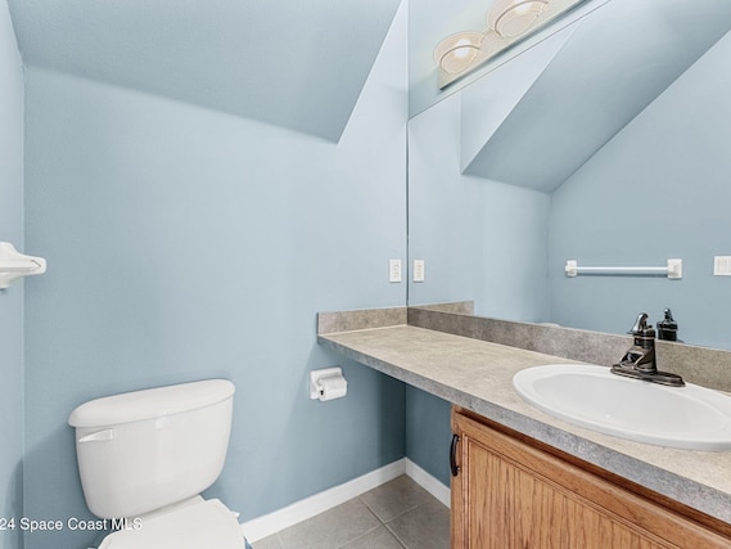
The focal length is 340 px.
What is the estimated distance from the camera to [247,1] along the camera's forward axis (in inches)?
45.0

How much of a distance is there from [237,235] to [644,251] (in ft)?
4.75

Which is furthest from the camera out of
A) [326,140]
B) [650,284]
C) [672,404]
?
[326,140]

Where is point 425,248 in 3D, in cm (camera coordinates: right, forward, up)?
(33, 184, 14)

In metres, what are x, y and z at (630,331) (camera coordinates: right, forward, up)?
(0.82, 1.02, -0.18)

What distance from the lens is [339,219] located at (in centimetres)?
166

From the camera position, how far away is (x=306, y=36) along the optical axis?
4.20ft

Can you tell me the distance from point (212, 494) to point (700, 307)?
5.95 ft

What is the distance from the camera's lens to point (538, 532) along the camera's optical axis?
2.47 ft

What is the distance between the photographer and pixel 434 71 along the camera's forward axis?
1.75 metres

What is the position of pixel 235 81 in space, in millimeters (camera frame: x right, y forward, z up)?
(-488, 1316, 731)

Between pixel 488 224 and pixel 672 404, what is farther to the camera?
pixel 488 224

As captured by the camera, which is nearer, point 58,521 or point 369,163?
point 58,521

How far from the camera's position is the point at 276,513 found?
1.54m

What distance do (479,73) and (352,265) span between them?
3.55 ft

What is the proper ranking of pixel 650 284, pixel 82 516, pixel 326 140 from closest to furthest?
pixel 650 284 → pixel 82 516 → pixel 326 140

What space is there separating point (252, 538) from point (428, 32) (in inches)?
100

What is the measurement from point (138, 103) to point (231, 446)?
53.3 inches

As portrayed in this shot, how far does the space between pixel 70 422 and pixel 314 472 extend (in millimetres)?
1001

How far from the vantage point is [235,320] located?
4.69ft

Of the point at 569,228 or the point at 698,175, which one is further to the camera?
the point at 569,228

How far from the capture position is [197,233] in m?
1.35

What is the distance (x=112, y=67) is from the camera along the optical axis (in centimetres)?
116
